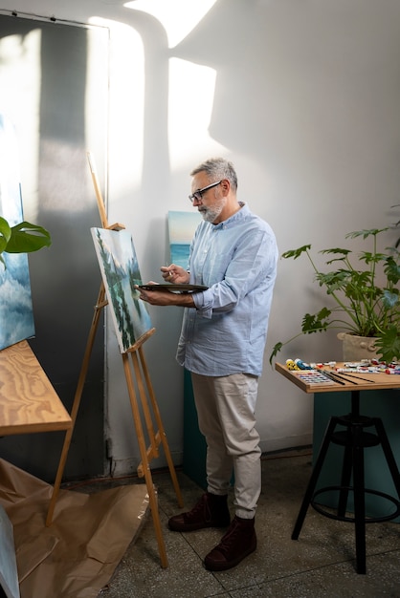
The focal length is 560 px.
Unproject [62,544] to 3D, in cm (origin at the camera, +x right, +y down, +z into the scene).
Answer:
(-55, 99, 227)

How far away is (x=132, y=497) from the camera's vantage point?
2.52 meters

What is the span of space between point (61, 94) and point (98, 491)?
196 centimetres

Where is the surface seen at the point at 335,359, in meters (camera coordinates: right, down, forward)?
(0.87, 0.39, 3.59)

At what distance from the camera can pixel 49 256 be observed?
9.12 ft

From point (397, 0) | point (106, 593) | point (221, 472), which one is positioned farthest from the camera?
point (397, 0)

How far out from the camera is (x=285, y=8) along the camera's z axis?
3.24 m

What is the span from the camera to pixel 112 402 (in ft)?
9.75

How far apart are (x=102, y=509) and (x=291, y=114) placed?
240 cm

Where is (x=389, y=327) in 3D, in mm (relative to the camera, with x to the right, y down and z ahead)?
(937, 139, 2771)

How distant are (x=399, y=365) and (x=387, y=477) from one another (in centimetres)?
51

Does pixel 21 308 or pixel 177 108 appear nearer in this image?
pixel 21 308

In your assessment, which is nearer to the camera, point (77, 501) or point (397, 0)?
point (77, 501)

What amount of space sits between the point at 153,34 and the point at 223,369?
5.92 feet

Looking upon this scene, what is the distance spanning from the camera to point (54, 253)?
9.14ft

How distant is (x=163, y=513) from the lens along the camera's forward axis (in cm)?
262

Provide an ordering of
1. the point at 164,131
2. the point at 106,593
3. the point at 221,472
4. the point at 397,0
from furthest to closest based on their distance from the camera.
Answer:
1. the point at 397,0
2. the point at 164,131
3. the point at 221,472
4. the point at 106,593

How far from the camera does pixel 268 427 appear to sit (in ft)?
11.3

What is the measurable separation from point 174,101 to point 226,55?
425mm

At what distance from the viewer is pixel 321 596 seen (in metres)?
1.99

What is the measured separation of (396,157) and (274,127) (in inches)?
36.8

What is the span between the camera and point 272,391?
11.3ft

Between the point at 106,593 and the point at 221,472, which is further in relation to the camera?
the point at 221,472
